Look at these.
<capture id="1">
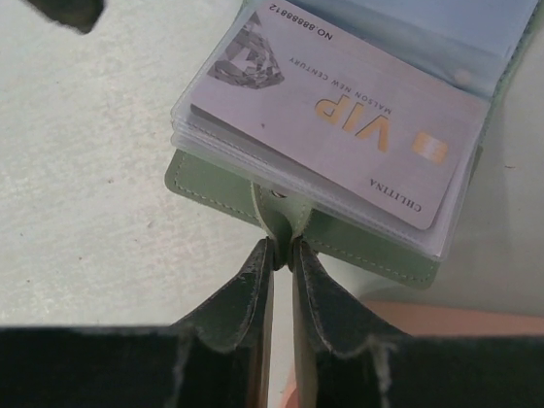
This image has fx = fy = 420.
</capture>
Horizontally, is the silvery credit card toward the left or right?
right
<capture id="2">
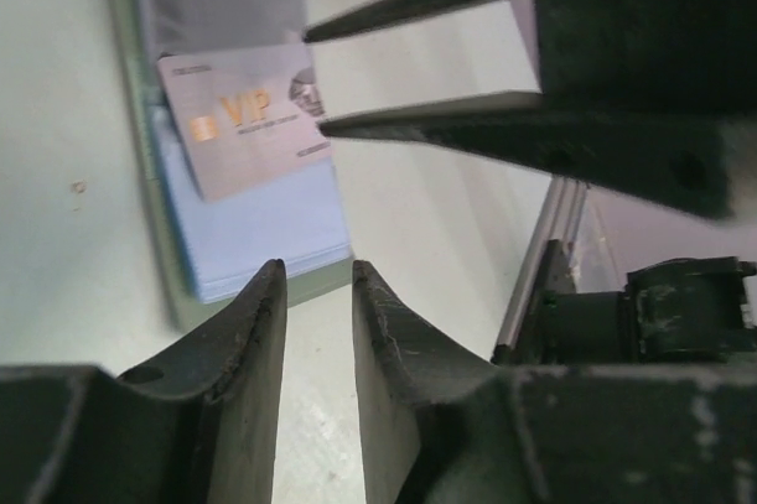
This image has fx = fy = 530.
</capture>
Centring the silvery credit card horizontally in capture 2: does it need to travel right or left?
right
